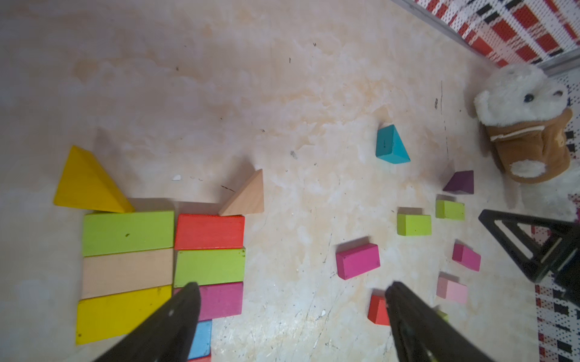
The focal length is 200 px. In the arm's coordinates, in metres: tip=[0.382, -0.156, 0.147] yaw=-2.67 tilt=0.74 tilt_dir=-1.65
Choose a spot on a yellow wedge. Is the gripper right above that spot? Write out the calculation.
Yellow wedge: at (84, 185)
Going straight down, the gripper lands at: (241, 249)
Offset right in the picture ≈ -0.115 m
Offset up in the picture ≈ 0.053 m
Picture right, in the arm's axes = (cos(yaw), sin(yaw)) = (cos(-2.67), sin(-2.67)) = (-0.891, -0.454)
Picture up, in the arm's axes = (-sin(yaw), cos(yaw)) = (0.454, -0.891)
Move = offset right × picture right + offset up × picture up = -0.115 × (-0.891, -0.454) + 0.053 × (0.454, -0.891) = (0.127, 0.005) m
Goal = tip + move = (0.382, -0.156) + (0.127, 0.005) = (0.509, -0.151) m
Distance to move = √(0.127² + 0.005²) = 0.127 m
Lined up (within 0.02 m)? 0.127 ≥ 0.02, so no
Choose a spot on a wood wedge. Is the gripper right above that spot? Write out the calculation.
Wood wedge: at (247, 197)
Going straight down, the gripper lands at: (241, 249)
Offset right in the picture ≈ 0.001 m
Offset up in the picture ≈ 0.048 m
Picture right, in the arm's axes = (cos(yaw), sin(yaw)) = (cos(-2.67), sin(-2.67)) = (-0.891, -0.454)
Picture up, in the arm's axes = (-sin(yaw), cos(yaw)) = (0.454, -0.891)
Move = offset right × picture right + offset up × picture up = 0.001 × (-0.891, -0.454) + 0.048 × (0.454, -0.891) = (0.021, -0.043) m
Goal = tip + move = (0.382, -0.156) + (0.021, -0.043) = (0.403, -0.199) m
Distance to move = √(0.021² + (-0.043)²) = 0.048 m
Lined up (within 0.02 m)? 0.048 ≥ 0.02, so no
